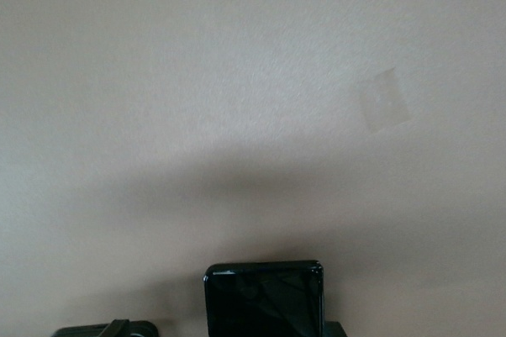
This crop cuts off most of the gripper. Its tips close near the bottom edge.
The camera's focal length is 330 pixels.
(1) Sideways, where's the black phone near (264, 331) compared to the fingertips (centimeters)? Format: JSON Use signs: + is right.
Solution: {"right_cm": 2}
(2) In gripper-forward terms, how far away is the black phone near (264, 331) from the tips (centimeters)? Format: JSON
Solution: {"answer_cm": 2}
